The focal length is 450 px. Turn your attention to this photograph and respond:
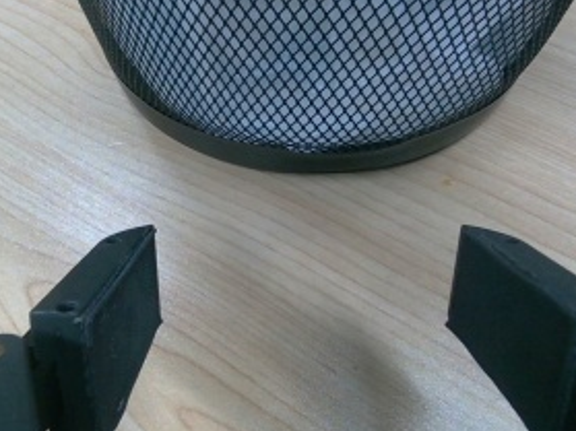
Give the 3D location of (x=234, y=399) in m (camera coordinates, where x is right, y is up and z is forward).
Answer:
(-0.015, -0.052, 0.125)

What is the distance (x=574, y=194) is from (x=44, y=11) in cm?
25.6

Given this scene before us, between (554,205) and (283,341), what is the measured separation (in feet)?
0.352

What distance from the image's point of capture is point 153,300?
9.3 cm

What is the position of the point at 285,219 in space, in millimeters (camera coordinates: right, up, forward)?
(-1, -2, 158)

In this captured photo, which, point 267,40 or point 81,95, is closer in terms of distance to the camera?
point 267,40

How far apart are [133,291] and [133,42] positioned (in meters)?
0.096

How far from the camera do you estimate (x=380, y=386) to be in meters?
0.128

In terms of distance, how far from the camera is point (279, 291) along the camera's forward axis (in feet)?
0.470

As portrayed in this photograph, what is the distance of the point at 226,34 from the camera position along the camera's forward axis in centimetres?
12.5

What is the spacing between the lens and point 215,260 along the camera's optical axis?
0.149 meters

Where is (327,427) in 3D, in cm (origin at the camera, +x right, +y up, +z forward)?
(1.1, -5.8, 12.1)

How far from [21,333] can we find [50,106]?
10.2 cm

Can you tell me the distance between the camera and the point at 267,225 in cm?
15.7

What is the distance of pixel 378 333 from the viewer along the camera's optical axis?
13.6 cm

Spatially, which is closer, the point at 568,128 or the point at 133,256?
the point at 133,256

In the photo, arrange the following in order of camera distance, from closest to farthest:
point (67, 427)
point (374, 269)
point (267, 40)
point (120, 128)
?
point (67, 427) < point (267, 40) < point (374, 269) < point (120, 128)

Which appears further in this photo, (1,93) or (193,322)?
(1,93)

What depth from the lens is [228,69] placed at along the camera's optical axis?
134 mm

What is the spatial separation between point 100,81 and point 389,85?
131 mm

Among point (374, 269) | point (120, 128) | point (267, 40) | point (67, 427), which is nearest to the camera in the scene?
point (67, 427)

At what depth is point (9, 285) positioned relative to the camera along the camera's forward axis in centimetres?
14.3

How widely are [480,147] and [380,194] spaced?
0.046 m
